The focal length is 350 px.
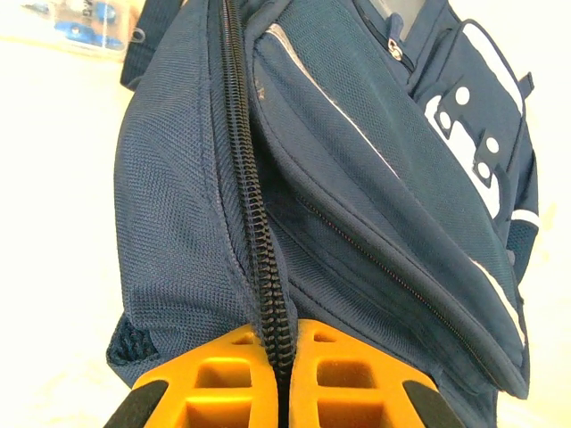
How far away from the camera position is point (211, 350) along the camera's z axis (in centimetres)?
7.4

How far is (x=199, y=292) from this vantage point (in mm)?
92

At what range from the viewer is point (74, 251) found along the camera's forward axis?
24.0cm

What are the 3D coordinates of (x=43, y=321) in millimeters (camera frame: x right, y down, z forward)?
(-160, 73, 232)

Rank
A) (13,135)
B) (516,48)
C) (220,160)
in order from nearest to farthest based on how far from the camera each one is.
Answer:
(220,160)
(13,135)
(516,48)

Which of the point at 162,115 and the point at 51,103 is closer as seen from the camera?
the point at 162,115

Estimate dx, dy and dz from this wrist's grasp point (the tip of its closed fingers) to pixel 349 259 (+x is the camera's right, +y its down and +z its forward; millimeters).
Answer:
(27, -14, 56)

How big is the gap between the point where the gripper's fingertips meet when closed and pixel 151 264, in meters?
0.04

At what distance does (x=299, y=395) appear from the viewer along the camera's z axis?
0.192 ft

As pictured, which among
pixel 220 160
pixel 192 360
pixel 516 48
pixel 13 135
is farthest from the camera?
pixel 516 48

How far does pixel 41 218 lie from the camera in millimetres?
234

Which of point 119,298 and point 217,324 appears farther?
point 119,298

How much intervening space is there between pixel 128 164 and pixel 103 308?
18.7 cm

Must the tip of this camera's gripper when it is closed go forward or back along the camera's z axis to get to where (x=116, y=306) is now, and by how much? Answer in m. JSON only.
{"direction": "forward", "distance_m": 0.156}

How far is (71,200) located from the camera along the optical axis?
0.792 feet

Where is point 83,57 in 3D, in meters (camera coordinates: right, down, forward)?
(-0.142, -0.110, 0.247)

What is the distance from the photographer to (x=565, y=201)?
497 millimetres

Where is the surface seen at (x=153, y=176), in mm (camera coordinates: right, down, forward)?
(-36, -10, 98)

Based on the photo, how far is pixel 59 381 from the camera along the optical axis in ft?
0.77

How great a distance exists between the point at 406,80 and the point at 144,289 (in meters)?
0.28

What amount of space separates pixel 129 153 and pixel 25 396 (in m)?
0.22

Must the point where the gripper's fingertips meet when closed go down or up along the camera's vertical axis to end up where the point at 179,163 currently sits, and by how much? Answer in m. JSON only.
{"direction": "up", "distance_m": 0.047}

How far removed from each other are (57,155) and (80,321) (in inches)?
4.53

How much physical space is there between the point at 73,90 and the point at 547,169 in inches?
22.28

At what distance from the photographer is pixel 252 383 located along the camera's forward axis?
2.46 inches

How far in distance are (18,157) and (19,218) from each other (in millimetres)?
41

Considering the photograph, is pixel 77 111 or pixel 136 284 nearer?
pixel 136 284
